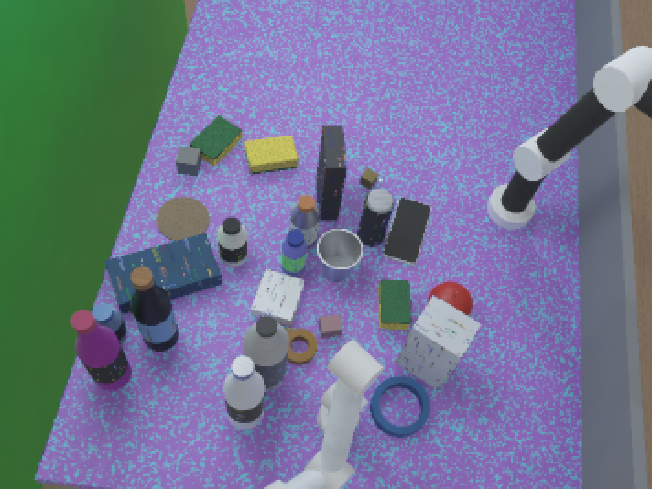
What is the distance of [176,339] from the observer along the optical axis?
4.094 feet

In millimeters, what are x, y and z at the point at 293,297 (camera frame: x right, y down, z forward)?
(-56, 96, 1283)

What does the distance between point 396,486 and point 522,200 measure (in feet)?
1.931

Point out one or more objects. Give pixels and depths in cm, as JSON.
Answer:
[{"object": "can", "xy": [376, 217], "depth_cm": 127.4}, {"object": "bottle", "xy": [233, 242], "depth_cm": 126.2}, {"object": "box", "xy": [330, 173], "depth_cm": 125.1}]

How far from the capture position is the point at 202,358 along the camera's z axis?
48.98 inches

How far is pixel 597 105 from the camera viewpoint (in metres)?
1.066

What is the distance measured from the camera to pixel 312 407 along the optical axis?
3.989 ft

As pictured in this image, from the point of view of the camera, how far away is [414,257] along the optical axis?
1364 millimetres

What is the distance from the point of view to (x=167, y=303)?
1.132 meters

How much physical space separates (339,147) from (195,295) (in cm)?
36.9

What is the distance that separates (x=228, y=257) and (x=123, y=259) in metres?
0.176

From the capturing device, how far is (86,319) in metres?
1.019

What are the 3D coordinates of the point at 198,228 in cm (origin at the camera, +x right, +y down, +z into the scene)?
(-23.5, -3.0, 136.1)

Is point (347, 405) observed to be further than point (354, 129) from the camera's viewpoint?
No

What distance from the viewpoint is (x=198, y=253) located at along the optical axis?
129.4 cm

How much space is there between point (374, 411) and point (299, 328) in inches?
7.76
